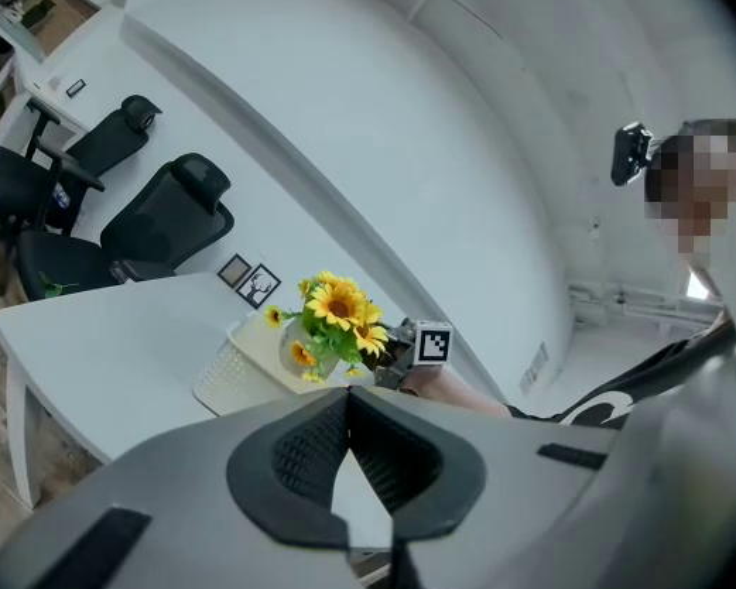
- depth offset point [445, 243] relative to point [156, 363]: 963 millimetres
- the basket at pixel [230, 370]/point [454, 129] farther from lens: point [454, 129]
- more remote of point [329, 267] and point [228, 393]: point [329, 267]
- point [229, 270] depth from viewpoint: 922 millimetres
- point [396, 211] depth value: 1073 millimetres
